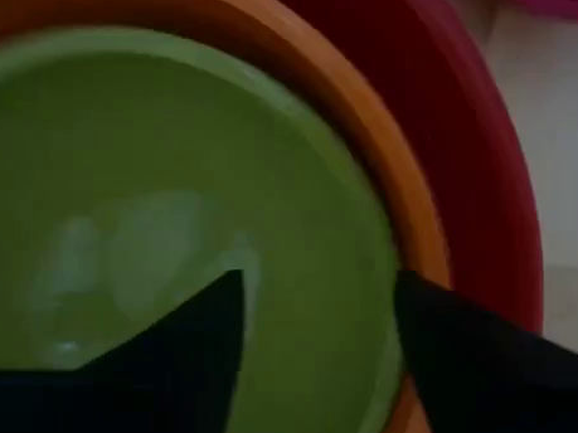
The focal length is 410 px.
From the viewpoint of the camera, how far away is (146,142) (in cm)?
16.1

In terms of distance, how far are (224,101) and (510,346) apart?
0.113 metres

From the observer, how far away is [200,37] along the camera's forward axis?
0.133m

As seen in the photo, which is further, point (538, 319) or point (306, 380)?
point (306, 380)

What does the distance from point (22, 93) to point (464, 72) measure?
0.141m

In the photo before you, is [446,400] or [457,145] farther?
[457,145]

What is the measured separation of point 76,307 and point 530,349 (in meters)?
0.172

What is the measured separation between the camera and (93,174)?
0.168m

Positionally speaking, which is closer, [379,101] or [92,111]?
[379,101]

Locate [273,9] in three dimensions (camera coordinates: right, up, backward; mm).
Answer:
(-4, 58, -115)

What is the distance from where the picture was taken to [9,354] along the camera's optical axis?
0.520 ft

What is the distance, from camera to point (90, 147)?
0.161 metres

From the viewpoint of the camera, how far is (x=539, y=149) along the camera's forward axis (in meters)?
0.207

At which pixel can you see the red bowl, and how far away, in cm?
(464, 139), 11.3 cm

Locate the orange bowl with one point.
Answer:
(300, 64)

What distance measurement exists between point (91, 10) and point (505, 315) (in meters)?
0.158

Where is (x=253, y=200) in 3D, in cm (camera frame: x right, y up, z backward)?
(-1.4, 0.6, -16.6)

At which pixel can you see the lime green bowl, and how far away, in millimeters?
(61,178), 166 millimeters

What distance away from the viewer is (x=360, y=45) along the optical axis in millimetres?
118

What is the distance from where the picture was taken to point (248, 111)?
0.140 meters
